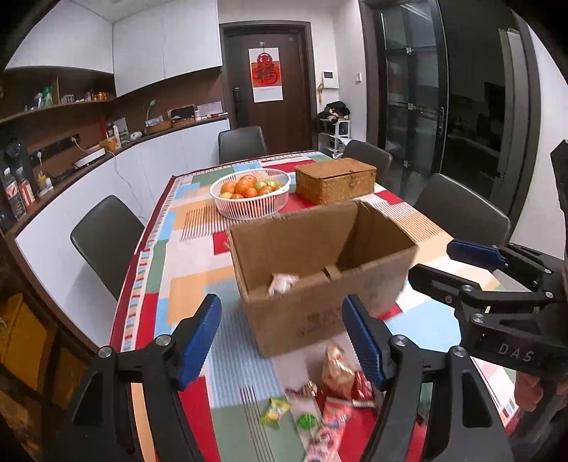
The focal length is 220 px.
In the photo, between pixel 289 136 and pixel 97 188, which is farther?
pixel 289 136

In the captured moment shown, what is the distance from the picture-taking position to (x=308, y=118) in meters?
2.242

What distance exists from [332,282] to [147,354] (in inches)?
7.45

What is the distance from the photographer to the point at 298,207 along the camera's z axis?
2.166 ft

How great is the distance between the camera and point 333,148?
215.4 centimetres

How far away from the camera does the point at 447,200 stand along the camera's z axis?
1.888 ft

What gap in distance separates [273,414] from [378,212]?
331 mm

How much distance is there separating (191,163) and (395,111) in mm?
1890

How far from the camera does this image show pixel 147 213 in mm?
1602

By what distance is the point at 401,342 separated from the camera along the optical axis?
0.073m

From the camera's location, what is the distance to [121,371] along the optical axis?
60 mm

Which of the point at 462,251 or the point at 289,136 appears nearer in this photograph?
the point at 462,251

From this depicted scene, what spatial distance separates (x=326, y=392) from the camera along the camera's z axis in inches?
9.63

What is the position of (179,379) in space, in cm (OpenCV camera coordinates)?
(-3.9, 5.2, 6.3)

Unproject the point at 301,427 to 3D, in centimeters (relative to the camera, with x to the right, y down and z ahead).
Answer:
(2.4, 22.7, 19.5)

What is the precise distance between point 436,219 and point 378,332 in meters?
0.727

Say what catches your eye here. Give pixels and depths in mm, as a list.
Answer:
- cardboard box [320, 270]: 423 mm
- crowded snacks [330, 403]: 227 mm

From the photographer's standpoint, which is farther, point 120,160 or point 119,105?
point 119,105
